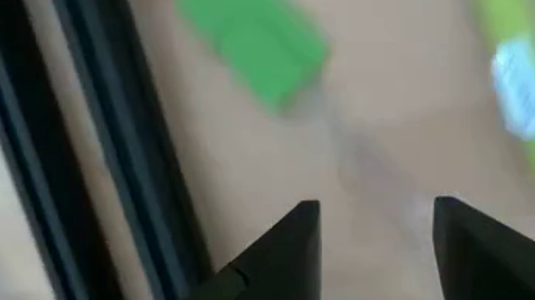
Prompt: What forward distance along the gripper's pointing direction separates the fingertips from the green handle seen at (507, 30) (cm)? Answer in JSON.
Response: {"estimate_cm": 7.7}

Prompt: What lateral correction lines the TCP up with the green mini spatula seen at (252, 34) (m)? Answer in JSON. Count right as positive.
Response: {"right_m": -0.041}

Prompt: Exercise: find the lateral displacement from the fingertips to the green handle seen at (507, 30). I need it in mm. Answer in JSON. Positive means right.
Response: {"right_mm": 52}

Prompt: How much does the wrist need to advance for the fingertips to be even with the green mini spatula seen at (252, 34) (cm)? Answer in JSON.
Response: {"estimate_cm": 11.0}

